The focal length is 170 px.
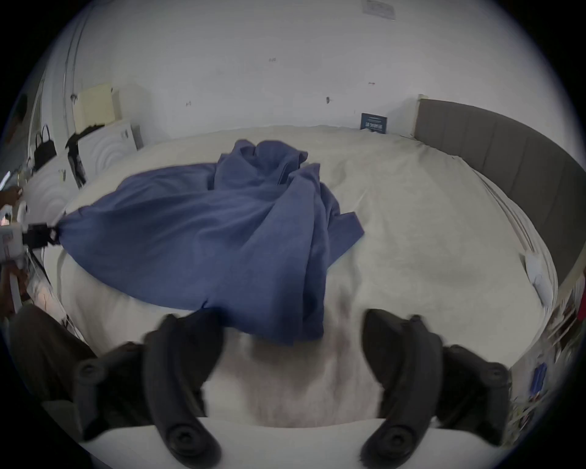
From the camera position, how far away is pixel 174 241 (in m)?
0.165

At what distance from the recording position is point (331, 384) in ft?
0.285

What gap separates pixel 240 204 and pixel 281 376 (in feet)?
0.580

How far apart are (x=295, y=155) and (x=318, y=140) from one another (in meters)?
0.276

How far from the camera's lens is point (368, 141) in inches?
20.49

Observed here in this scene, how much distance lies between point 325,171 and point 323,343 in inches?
10.93

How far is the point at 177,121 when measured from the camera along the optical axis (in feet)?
3.153

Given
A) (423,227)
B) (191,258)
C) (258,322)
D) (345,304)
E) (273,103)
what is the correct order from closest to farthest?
(258,322), (345,304), (191,258), (423,227), (273,103)

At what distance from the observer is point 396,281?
13.8 centimetres

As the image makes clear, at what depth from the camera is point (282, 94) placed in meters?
0.853

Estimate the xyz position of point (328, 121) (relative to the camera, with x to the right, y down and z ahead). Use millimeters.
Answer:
(227, -724, 946)

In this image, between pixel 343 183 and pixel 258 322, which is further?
pixel 343 183

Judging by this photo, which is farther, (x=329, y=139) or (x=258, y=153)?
(x=329, y=139)

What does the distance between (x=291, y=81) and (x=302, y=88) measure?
0.085m

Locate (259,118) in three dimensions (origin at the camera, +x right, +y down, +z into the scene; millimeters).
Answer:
(-219, -766, 967)

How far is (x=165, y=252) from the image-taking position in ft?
0.513

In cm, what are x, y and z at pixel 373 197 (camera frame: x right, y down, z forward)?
(12.1, -5.6, 24.1)

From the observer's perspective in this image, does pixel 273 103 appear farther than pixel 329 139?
Yes

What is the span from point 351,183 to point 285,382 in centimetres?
27.6

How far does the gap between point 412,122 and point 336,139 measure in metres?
0.834

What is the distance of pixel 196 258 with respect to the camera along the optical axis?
15.1 cm

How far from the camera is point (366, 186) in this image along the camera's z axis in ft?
0.865

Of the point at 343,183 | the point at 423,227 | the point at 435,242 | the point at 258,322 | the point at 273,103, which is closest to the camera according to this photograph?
the point at 258,322
